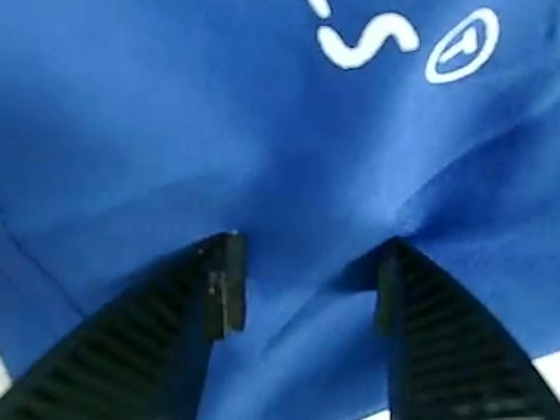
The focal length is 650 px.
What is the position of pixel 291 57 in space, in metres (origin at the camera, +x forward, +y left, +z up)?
(0.104, -0.002, 0.025)

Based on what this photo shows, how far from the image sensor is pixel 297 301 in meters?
0.130

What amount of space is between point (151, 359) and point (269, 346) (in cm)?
4.2

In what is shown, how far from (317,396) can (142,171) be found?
0.062 m

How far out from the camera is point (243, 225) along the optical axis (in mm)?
120

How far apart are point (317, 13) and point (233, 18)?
0.013 meters

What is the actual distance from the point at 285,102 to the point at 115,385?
51mm

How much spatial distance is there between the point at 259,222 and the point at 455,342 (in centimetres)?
4.0

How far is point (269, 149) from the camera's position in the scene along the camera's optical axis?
112 millimetres

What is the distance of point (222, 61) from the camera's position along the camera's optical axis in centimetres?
10.3

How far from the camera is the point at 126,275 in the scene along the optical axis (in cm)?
12.2

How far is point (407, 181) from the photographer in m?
0.118

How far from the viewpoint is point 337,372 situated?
138mm

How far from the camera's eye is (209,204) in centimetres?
11.7

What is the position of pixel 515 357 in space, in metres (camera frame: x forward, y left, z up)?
(0.096, -0.034, -0.021)

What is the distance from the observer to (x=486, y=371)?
9.3 centimetres

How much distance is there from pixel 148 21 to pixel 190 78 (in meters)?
0.011

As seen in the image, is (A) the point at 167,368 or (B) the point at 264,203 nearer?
(A) the point at 167,368

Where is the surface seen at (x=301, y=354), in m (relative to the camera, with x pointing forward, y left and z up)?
(0.136, -0.004, -0.029)

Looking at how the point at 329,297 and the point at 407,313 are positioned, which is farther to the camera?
the point at 329,297
